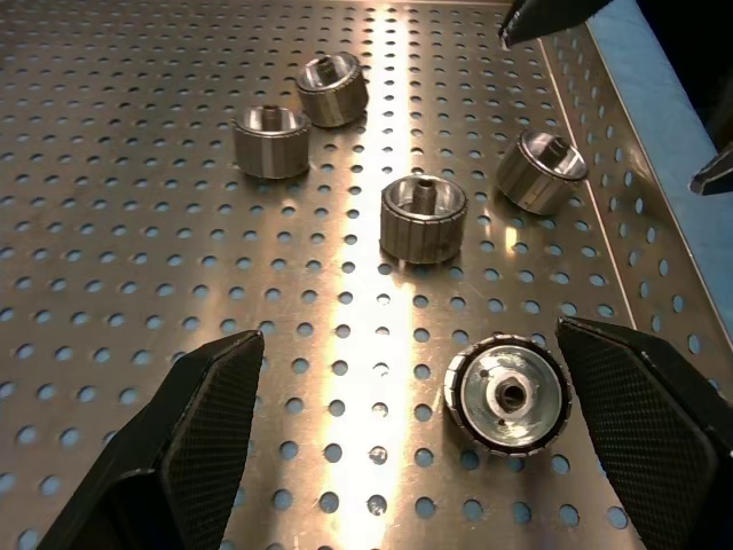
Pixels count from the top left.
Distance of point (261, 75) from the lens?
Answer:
0.268 metres from the camera.
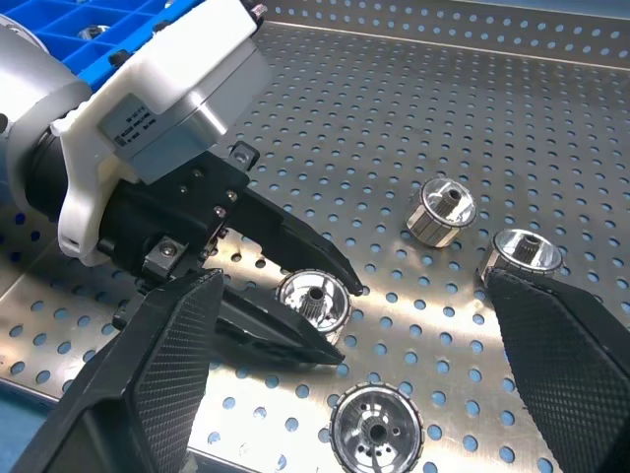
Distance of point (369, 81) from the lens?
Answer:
0.376 metres from the camera.
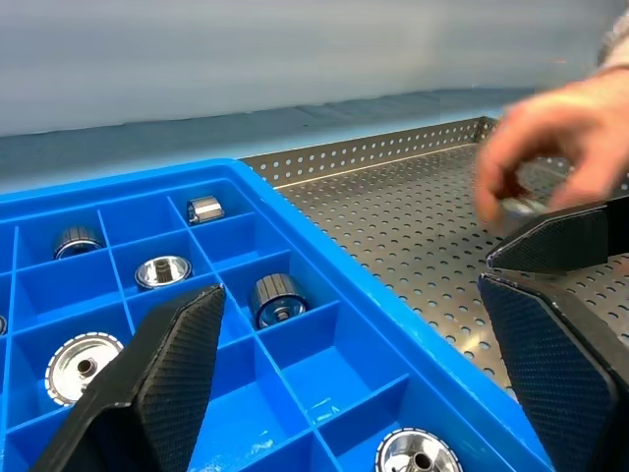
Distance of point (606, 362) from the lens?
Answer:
0.062 metres from the camera.
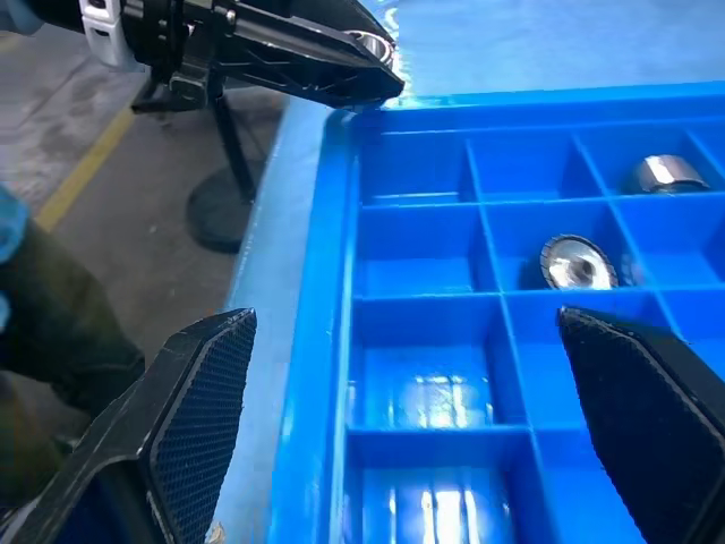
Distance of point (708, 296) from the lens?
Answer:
0.168 metres from the camera.
